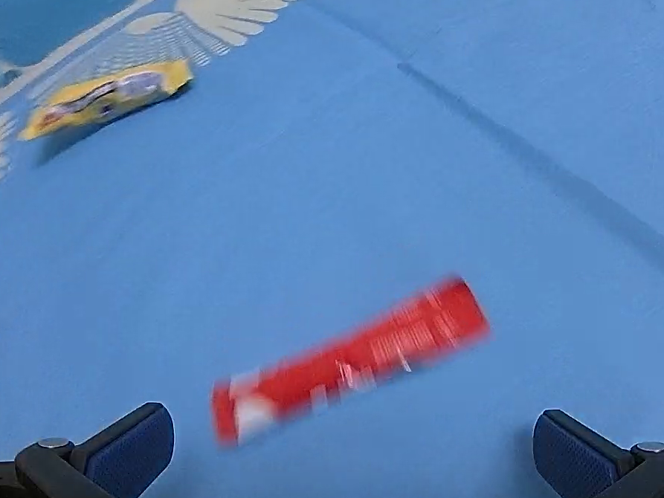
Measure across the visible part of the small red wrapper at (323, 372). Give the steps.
Physical span ~ 10.2 cm
Opposite edges: (214, 422), (477, 303)
Span in pixels = sqrt((477 - 214)**2 + (422 - 303)**2) = 289 px
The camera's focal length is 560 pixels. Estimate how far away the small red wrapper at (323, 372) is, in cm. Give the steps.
Depth = focal length * physical span / span in pixels = 560 * 10.2 / 289 = 19.8 cm
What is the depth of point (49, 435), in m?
0.209
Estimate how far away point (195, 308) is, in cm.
22.4
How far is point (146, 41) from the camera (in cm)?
39.1
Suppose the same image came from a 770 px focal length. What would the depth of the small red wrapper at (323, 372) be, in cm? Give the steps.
Depth = focal length * physical span / span in pixels = 770 * 10.2 / 289 = 27.2 cm
